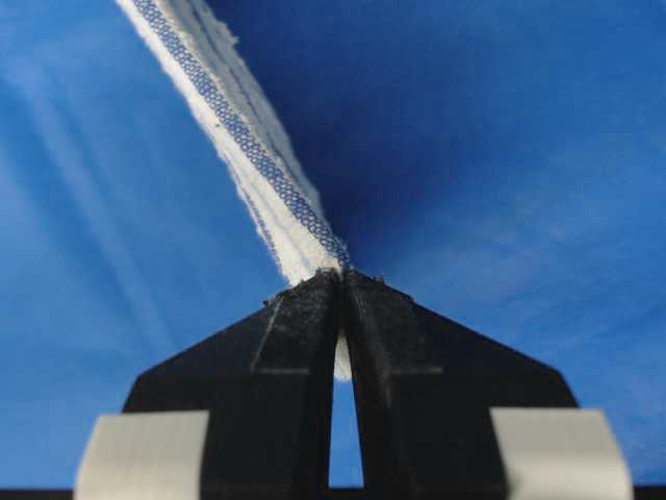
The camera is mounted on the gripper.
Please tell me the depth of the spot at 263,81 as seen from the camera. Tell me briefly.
The depth at the spot at 263,81 is 30.3 centimetres.

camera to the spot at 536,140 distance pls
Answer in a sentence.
The camera is separated from the spot at 536,140 by 28.9 centimetres.

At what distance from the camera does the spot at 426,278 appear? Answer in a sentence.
From where the picture was taken, the spot at 426,278 is about 29.4 centimetres away.

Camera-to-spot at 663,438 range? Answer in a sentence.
The camera is separated from the spot at 663,438 by 27.9 centimetres.

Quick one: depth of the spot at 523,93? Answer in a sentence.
The camera is separated from the spot at 523,93 by 29.1 centimetres.

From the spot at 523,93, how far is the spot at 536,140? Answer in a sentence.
The segment joining the spot at 523,93 and the spot at 536,140 has a length of 2.1 centimetres.

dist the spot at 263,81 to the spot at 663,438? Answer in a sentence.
The direct distance between the spot at 263,81 and the spot at 663,438 works out to 22.8 centimetres.

